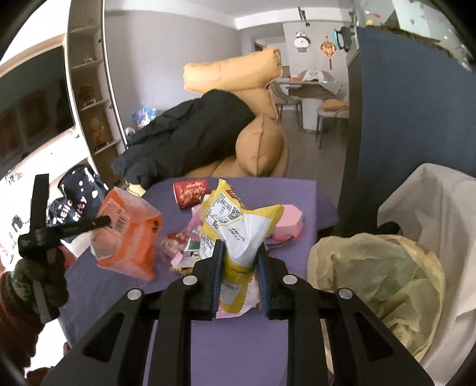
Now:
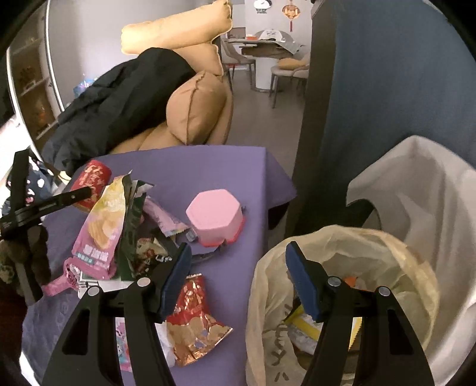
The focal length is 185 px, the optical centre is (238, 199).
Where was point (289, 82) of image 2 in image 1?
[333, 122]
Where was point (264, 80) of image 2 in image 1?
[311, 121]
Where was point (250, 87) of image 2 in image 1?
[298, 127]
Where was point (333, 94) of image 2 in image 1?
[363, 139]
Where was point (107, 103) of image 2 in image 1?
[180, 134]
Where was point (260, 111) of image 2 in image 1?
[307, 151]
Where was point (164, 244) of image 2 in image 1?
hidden
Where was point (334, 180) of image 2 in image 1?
[367, 206]
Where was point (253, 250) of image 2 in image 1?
[309, 244]
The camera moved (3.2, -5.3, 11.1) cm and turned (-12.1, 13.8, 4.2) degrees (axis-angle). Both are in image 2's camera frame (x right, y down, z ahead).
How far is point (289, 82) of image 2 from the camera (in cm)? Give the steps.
Match in image 1: (333, 122)
Lens distortion: too large to triangulate
Depth ≈ 271.3 cm
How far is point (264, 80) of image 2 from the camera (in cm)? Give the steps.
Match in image 1: (311, 121)
Lens distortion: too large to triangulate
Depth ≈ 225.0 cm
